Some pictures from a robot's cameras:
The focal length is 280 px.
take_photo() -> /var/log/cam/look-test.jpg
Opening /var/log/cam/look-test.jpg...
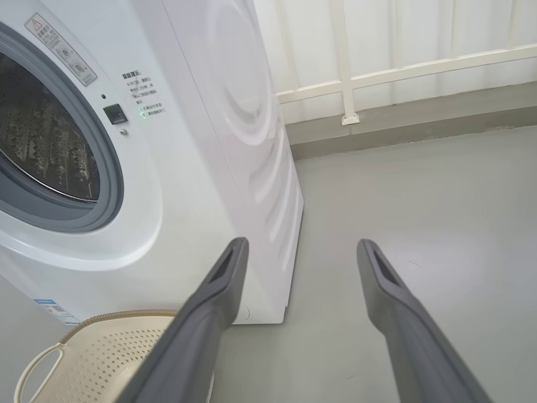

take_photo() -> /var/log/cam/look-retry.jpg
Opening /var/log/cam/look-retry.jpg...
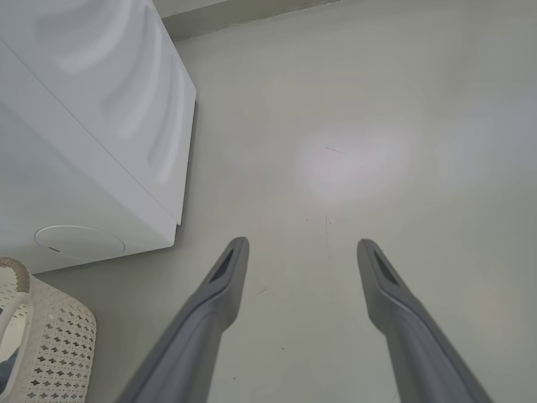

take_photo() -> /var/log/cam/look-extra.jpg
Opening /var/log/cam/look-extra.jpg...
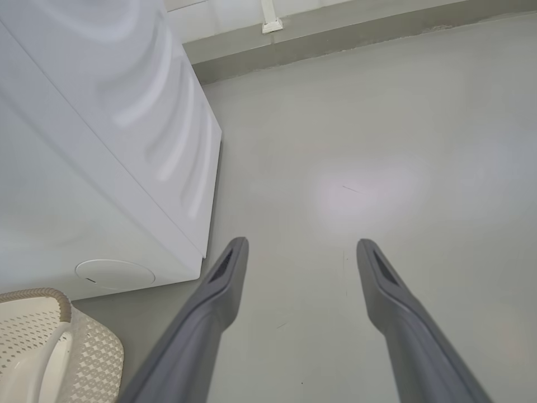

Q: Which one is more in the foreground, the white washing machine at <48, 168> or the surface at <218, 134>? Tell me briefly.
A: The white washing machine at <48, 168> is in front.
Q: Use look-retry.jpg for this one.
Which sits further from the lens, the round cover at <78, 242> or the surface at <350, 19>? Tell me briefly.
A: Looks like the surface at <350, 19>.
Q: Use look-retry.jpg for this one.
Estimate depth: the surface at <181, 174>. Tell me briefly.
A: About 47.4cm.
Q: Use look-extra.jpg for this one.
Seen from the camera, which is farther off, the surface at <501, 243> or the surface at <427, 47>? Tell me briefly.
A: Probably the surface at <427, 47>.
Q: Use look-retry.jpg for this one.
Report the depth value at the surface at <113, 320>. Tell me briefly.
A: 40.0cm or so.
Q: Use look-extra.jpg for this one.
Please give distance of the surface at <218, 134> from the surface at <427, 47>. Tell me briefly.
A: Around 61.7cm.
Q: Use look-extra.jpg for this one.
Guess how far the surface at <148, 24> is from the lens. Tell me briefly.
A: Depth: 41.6cm.
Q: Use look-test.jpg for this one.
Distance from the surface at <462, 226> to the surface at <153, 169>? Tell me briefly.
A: approx 62.6cm
